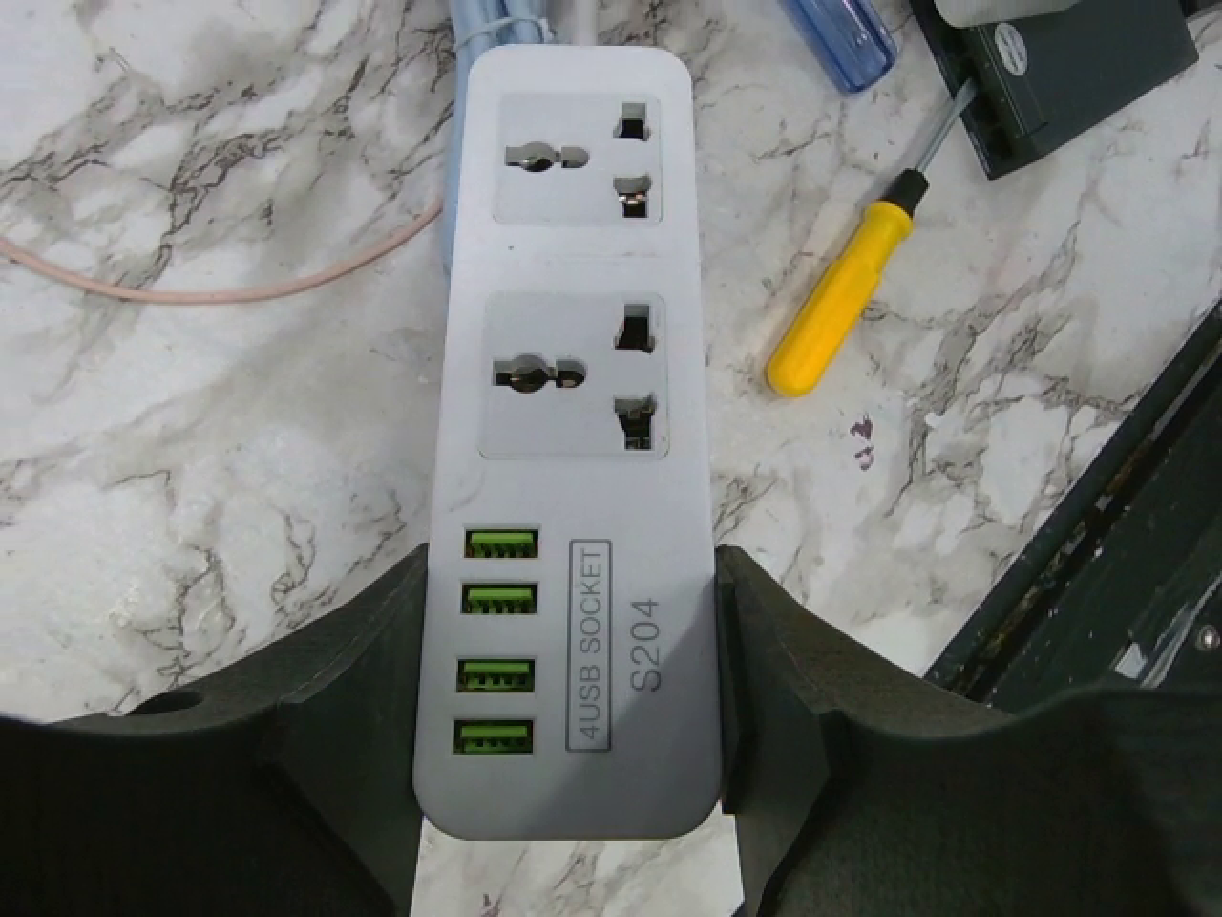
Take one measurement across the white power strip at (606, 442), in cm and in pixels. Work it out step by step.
Actual span: about 4.7 cm
Edges: (440, 442), (705, 442)
Span in the image = 705 - 440 = 265 px
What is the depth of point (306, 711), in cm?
7.7
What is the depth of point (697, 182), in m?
0.269
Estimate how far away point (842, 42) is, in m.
0.276
